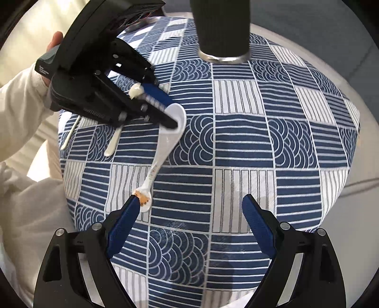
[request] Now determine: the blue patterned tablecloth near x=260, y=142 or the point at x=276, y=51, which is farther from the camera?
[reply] The point at x=276, y=51.
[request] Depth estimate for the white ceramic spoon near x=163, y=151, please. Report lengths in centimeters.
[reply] About 18.6 centimeters.
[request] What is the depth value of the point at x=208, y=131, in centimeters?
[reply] About 19.3 centimeters.
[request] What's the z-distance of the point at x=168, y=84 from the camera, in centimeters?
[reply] About 24.4 centimeters.
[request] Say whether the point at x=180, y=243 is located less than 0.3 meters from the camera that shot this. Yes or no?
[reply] Yes.
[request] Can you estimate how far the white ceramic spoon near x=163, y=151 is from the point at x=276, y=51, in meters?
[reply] About 0.342 meters.
